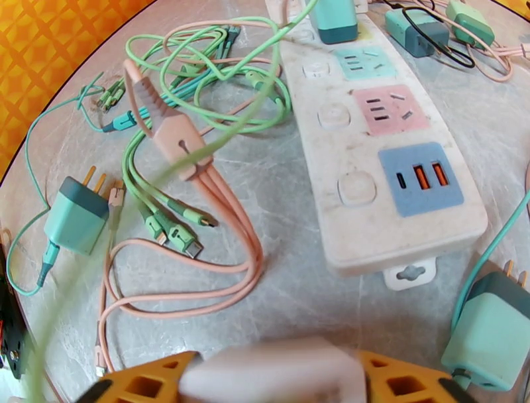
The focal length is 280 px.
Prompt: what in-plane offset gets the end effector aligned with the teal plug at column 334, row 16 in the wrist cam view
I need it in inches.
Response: Move 1.4 in to the right and 5.2 in up to align with the teal plug at column 334, row 16.

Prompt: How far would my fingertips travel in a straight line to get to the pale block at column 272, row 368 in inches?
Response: Approximately 1.2 in.

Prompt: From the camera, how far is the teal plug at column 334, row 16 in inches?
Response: Estimated at 5.2 in.

